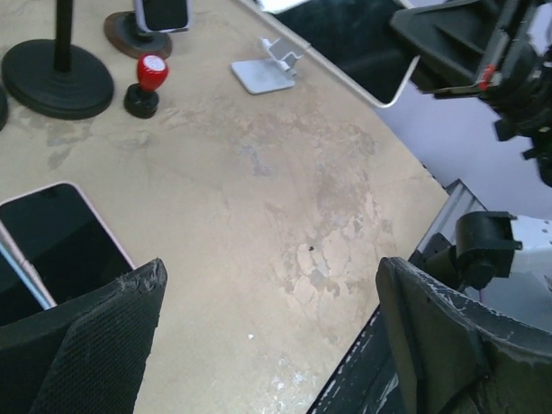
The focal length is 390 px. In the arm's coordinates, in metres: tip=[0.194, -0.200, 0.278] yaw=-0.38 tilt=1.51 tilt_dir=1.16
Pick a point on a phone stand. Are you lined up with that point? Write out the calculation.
Phone stand: at (56, 78)
Going straight down, the gripper lands at: (139, 397)
Gap right in the image ≈ -0.173 m
Gap up in the image ≈ 0.301 m
Image right, in the arm's axes = (cos(yaw), sin(yaw)) = (cos(-0.38), sin(-0.38)) = (0.929, -0.371)
Image up, in the arm's axes = (-sin(yaw), cos(yaw)) = (0.371, 0.929)
Move = gap right · image right + gap up · image up = -0.173 · (0.929, -0.371) + 0.301 · (0.371, 0.929) = (-0.049, 0.344) m
New position = tip + move = (0.194, -0.200) + (-0.049, 0.344) = (0.145, 0.144) m
Distance to move = √((-0.049)² + 0.344²) = 0.347 m
Lined up (within 0.02 m)? 0.347 ≥ 0.02, so no
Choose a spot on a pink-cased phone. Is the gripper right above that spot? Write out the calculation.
Pink-cased phone: at (8, 240)
Going straight down, the gripper lands at: (139, 397)
Gap right in the image ≈ -0.140 m
Gap up in the image ≈ 0.106 m
Image right, in the arm's axes = (cos(yaw), sin(yaw)) = (cos(-0.38), sin(-0.38)) = (0.929, -0.371)
Image up, in the arm's axes = (-sin(yaw), cos(yaw)) = (0.371, 0.929)
Move = gap right · image right + gap up · image up = -0.140 · (0.929, -0.371) + 0.106 · (0.371, 0.929) = (-0.091, 0.150) m
New position = tip + move = (0.194, -0.200) + (-0.091, 0.150) = (0.103, -0.050) m
Distance to move = √((-0.091)² + 0.150²) = 0.175 m
Lined up (within 0.02 m)? 0.175 ≥ 0.02, so no
